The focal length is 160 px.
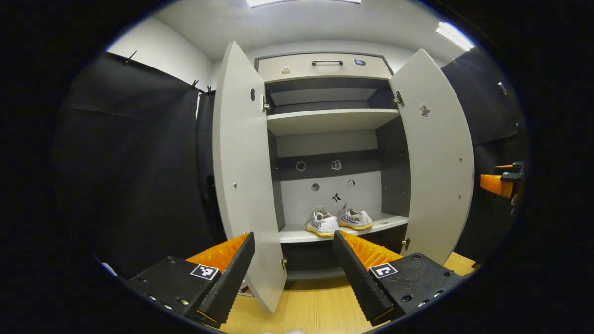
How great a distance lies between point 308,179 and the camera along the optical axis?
2.257ft

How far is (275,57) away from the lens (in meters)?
0.45

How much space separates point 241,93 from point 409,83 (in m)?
0.49

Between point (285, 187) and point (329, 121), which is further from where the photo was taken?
point (285, 187)

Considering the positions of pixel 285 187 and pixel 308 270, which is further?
pixel 285 187

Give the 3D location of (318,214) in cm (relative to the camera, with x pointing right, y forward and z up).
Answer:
(7.6, 52.4, -19.0)

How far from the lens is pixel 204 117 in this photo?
905 millimetres

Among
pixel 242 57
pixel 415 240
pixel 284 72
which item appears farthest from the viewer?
pixel 284 72

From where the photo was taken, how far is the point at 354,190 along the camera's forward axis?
2.237 ft

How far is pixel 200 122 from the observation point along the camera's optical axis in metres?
0.90

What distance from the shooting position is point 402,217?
1.462ft

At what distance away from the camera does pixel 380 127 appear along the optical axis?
609 mm

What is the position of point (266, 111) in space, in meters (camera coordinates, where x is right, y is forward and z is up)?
(-0.095, 0.460, 0.200)

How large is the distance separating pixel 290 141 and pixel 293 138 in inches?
0.86

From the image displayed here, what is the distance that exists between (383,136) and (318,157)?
0.31 m

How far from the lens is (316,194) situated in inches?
26.98

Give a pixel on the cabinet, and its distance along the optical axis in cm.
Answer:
(328, 68), 44.5 cm

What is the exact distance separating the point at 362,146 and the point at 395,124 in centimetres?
21.7
